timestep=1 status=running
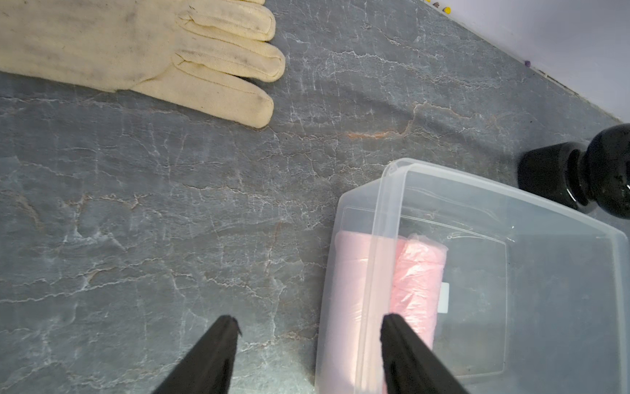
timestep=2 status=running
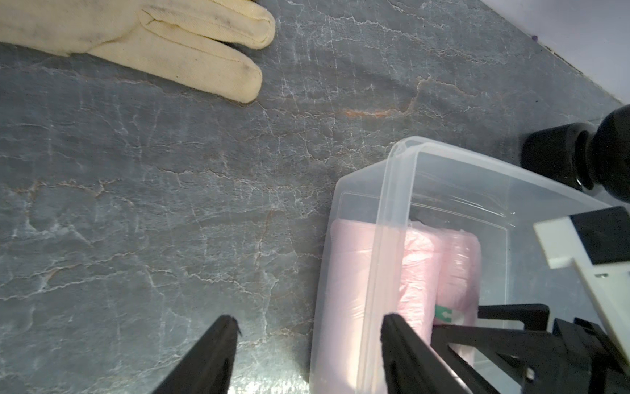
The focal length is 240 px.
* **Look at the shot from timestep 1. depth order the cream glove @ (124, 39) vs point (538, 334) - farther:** point (538, 334)
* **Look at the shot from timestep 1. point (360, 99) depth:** 259 millimetres
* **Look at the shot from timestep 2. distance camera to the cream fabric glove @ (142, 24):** 148 millimetres
